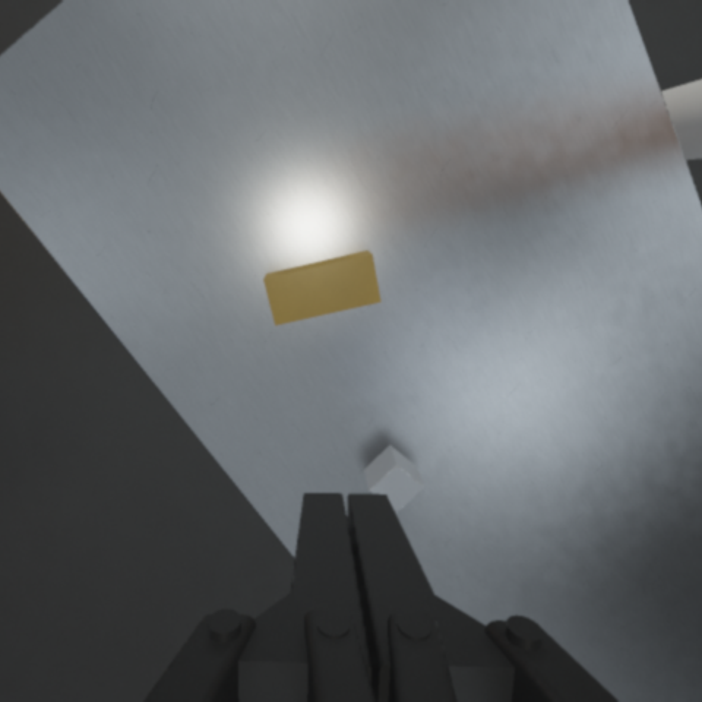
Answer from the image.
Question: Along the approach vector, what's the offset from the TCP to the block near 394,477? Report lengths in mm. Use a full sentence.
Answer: The approach-axis offset between the TCP and the block near 394,477 is 313 millimeters.

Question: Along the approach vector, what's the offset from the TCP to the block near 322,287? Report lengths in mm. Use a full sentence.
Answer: The approach-axis offset between the TCP and the block near 322,287 is 292 millimeters.

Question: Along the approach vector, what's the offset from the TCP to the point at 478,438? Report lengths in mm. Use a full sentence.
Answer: The approach-axis offset between the TCP and the point at 478,438 is 349 millimeters.

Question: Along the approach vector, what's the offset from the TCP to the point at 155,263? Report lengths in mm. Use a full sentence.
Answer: The approach-axis offset between the TCP and the point at 155,263 is 320 millimeters.

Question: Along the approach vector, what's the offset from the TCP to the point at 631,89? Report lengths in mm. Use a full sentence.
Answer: The approach-axis offset between the TCP and the point at 631,89 is 302 millimeters.

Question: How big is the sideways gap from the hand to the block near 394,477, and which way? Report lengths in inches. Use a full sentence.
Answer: Seen from the wrist camera, the block near 394,477 is offset from the fingertips by 3.0 inches to the right.

